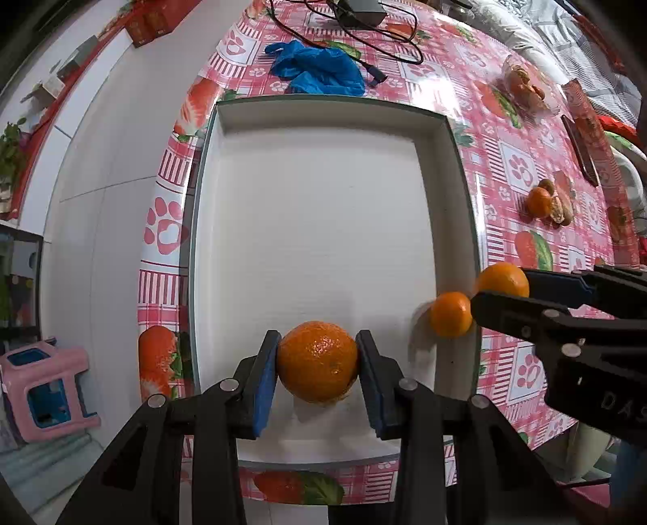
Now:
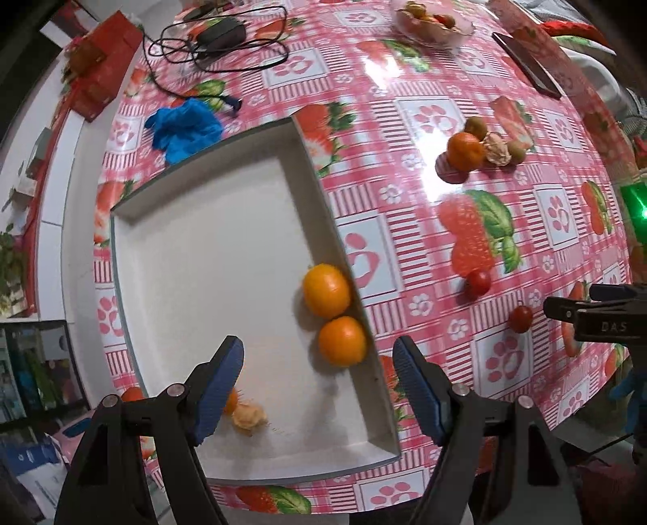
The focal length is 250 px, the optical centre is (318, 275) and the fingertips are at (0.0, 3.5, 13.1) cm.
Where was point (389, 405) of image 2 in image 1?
[469, 390]
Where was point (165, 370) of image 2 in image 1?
[220, 313]
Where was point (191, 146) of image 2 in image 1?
[328, 88]
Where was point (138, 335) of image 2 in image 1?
[201, 260]
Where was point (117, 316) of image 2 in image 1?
[170, 227]
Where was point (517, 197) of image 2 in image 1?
[558, 249]
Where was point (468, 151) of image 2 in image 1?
[544, 203]
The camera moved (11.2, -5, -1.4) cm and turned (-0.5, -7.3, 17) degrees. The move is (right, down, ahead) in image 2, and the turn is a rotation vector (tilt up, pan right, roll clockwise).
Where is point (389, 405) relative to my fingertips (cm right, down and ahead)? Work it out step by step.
In image 1: (469, 390)
Lens distortion: too large to triangulate
Estimated depth: about 16.4 cm
Right of the camera: about 5.3 cm
Down from the camera: about 9.8 cm
Offset = (right, down, depth) - fingertips = (5.3, 9.8, 16.4) - (0.0, 3.5, 13.1) = (5.3, 6.3, 3.3) cm
Between the fingers? no
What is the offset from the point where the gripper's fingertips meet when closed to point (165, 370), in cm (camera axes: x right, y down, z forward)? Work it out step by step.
In image 1: (220, 313)
Lens distortion: too large to triangulate
Estimated depth: about 20.3 cm
Right of the camera: about -15.3 cm
Down from the camera: about 9.5 cm
Offset = (right, down, depth) - fingertips = (-15.3, 9.5, 20.3) - (0.0, 3.5, 13.1) = (-15.3, 6.0, 7.2) cm
Between the fingers? no
